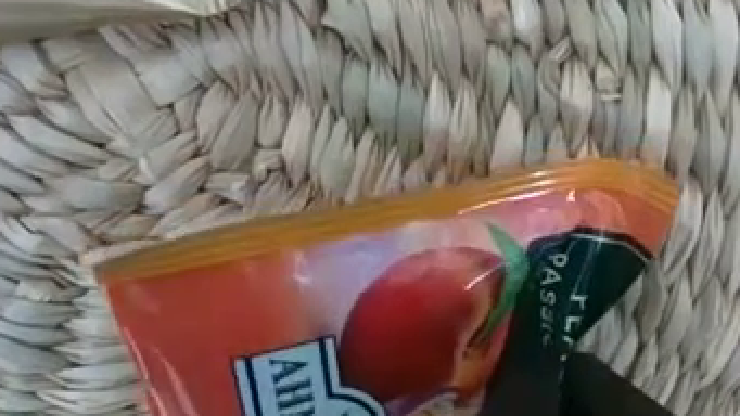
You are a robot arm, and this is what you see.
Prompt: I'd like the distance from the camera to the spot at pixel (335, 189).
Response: 9.6 centimetres

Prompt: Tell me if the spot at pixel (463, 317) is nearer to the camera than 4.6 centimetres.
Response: No

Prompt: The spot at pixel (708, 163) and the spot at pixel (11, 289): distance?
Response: 9.6 centimetres

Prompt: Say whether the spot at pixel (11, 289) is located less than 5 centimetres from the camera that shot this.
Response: No

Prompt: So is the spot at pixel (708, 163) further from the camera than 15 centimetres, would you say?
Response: No

